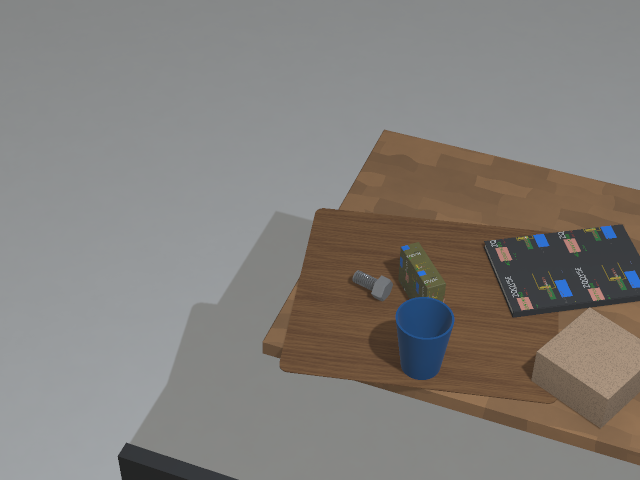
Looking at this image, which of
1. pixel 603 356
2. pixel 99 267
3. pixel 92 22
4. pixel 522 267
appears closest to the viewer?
pixel 603 356

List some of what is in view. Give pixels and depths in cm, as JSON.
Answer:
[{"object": "cup", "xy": [423, 324], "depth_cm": 165.5}, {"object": "bolt", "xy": [374, 284], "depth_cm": 174.2}]

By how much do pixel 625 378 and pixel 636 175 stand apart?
161.9cm

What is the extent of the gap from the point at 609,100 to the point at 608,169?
30.7cm

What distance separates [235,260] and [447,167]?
3.202ft

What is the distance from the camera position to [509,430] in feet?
8.157

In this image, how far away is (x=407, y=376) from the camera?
65.00 inches

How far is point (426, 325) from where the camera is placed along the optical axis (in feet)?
5.430

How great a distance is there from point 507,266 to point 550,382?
0.775 feet

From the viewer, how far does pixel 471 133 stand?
322.3 cm

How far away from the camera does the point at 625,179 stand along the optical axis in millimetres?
3084

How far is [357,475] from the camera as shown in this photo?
2.401 meters

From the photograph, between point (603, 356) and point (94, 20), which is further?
point (94, 20)

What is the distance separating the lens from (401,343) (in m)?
1.611

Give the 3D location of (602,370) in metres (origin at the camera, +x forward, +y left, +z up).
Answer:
(1.580, -0.372, -0.172)

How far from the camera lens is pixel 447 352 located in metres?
1.684

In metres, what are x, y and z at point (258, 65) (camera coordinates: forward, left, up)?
(3.452, 0.177, 0.501)

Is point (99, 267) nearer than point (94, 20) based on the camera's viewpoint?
Yes
